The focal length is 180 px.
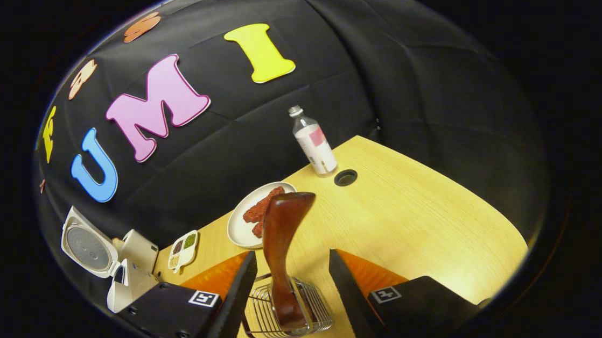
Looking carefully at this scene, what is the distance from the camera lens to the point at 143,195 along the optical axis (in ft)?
1.47

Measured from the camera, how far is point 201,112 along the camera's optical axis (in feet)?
1.46

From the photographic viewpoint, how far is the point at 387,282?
7.1cm

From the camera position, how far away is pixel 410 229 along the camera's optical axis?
19.7 cm

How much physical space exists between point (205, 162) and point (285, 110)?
0.33 meters

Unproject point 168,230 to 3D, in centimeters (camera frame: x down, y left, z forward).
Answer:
(29.6, 56.6, 53.1)

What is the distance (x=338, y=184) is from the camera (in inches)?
14.11

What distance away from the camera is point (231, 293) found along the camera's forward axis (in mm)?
68

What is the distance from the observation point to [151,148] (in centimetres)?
41.6

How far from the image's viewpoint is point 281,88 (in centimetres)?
50.2

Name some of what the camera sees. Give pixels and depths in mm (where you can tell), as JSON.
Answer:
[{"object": "wire holder", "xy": [310, 308]}, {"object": "wooden spoon", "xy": [280, 249], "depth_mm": 101}]

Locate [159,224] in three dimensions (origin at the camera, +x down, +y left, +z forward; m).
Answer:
(0.259, 0.597, 0.508)

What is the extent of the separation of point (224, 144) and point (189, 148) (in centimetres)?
12.5

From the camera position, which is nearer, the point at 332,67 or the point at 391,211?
the point at 391,211

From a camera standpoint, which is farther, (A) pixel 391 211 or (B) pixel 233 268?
(A) pixel 391 211

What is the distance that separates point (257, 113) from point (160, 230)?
0.69 m

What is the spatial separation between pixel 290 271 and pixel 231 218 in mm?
235

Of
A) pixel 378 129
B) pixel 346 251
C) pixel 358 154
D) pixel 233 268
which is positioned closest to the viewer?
pixel 233 268
